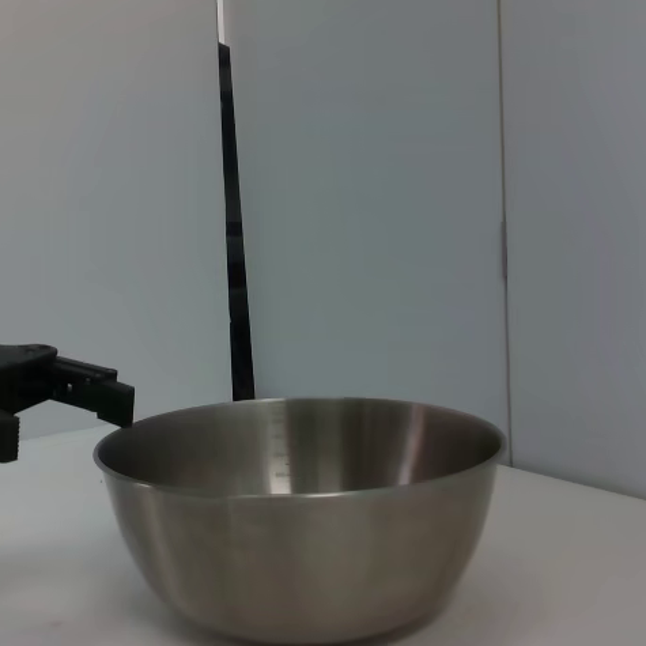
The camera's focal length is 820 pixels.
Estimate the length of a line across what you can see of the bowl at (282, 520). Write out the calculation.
Actual span ≈ 18.1 cm
Edges: (119, 520), (483, 520)
Span in the image = 483 - 119 = 364 px
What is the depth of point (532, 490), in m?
0.65
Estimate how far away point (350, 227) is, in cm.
82.9
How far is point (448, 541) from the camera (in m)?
0.39
